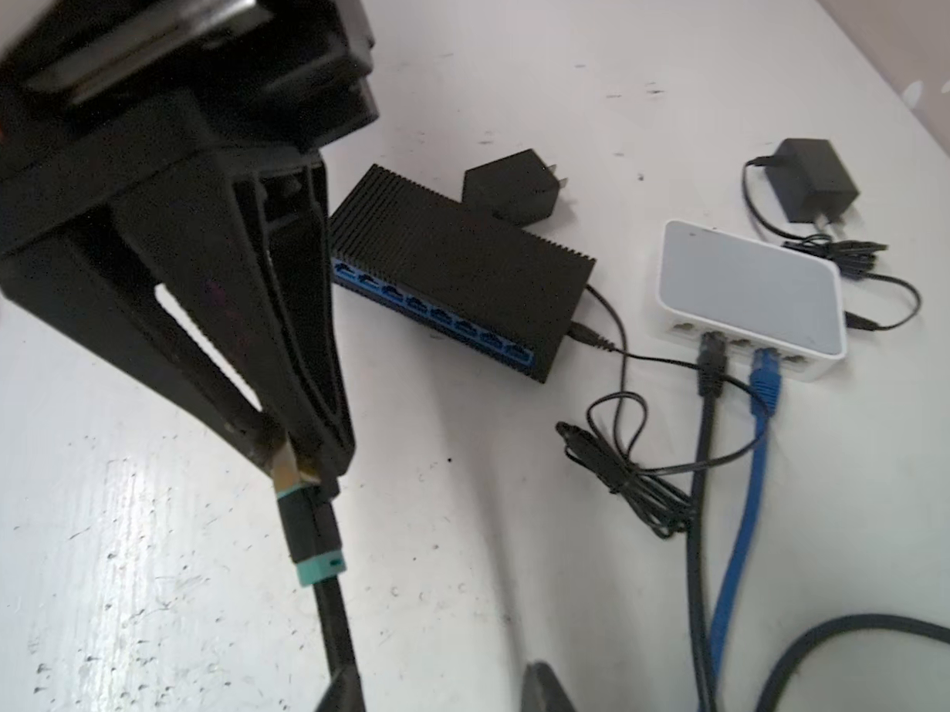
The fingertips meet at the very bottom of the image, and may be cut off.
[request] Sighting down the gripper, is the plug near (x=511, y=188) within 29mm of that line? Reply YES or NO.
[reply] NO.
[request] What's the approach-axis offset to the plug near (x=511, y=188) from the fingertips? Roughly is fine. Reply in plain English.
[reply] Looks like 263mm.
